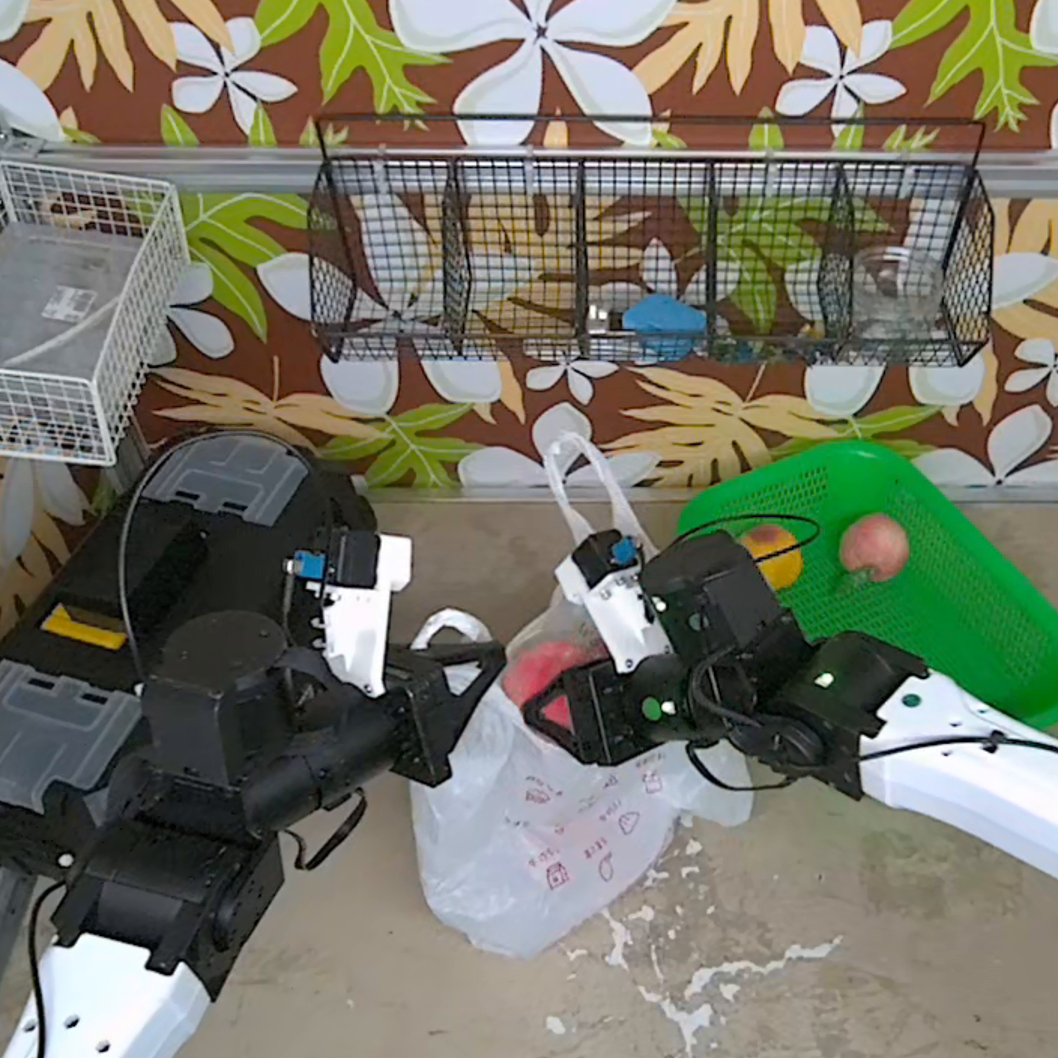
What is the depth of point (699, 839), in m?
0.967
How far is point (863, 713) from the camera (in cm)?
57.7
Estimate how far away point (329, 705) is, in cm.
60.8
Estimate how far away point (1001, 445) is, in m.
1.220
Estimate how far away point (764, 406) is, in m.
1.178
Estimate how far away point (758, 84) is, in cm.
90.9
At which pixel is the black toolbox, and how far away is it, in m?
(226, 519), 0.969 m
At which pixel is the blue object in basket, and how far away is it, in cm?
(665, 326), 96.2 cm
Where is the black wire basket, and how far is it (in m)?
(519, 239), 0.987 m
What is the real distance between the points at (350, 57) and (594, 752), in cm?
60.6
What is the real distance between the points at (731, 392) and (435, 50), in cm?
44.7
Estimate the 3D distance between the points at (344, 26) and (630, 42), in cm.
22.7
